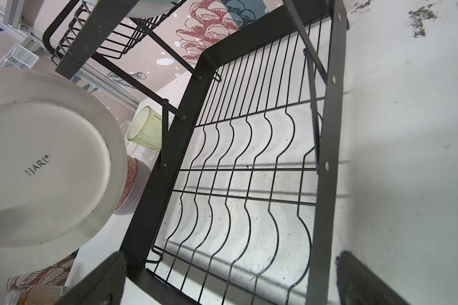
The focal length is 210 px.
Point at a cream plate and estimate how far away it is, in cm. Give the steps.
Location: (29, 156)
Edge pixels: (28, 70), (28, 272)
Apparent size = 272 - 70 = 202 px
Real size ≈ 18.4 cm
Distance = focal length * real size / apparent size = 210 * 18.4 / 202 = 19.1 cm
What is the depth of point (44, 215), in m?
0.216
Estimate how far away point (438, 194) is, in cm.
17.4
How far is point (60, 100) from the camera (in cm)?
21.2
